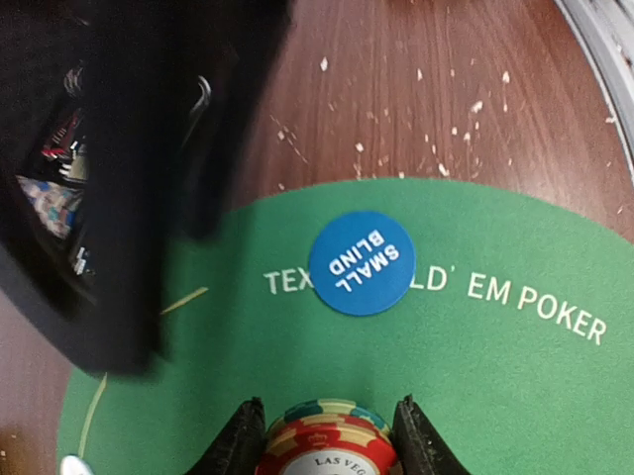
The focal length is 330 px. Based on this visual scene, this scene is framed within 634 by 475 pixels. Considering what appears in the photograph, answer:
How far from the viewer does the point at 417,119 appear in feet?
0.553

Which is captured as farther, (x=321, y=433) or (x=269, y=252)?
(x=269, y=252)

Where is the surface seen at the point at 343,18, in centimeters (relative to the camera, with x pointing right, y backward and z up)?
(1.3, -21.3, 17.4)

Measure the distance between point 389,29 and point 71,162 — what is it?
0.924 feet

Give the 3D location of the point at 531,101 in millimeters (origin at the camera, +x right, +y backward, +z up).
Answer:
(116, -153, 83)

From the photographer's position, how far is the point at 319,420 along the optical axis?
0.254ft

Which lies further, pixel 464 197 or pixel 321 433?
pixel 464 197

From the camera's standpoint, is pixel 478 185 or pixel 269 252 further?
pixel 269 252

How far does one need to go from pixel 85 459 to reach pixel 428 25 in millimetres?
393

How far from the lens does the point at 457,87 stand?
0.168m

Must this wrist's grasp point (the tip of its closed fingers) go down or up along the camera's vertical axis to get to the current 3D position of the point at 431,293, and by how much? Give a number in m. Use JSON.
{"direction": "up", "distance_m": 0.032}

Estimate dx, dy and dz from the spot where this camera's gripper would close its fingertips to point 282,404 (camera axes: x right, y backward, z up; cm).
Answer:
(-2.1, -4.8, -2.0)

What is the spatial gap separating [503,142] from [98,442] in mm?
312

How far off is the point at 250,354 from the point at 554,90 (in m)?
0.224

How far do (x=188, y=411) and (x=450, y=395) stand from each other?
0.132 m

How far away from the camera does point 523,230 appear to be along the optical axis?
13.4 cm

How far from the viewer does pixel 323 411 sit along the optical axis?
81mm

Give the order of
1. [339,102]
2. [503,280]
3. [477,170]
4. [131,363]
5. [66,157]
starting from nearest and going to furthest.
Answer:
1. [131,363]
2. [503,280]
3. [477,170]
4. [339,102]
5. [66,157]

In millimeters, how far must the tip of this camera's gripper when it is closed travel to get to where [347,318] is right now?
57

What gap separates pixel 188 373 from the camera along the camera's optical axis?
16.0 centimetres

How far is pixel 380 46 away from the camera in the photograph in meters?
0.193

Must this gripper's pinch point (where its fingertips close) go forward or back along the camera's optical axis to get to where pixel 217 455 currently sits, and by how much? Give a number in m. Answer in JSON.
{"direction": "back", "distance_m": 0.031}

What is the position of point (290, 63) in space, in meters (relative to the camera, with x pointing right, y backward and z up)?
(-0.025, -0.210, 0.129)

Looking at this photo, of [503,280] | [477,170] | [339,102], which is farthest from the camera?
[339,102]

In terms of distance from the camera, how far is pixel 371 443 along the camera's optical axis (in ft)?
0.238

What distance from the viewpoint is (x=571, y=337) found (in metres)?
0.115

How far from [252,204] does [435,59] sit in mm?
143
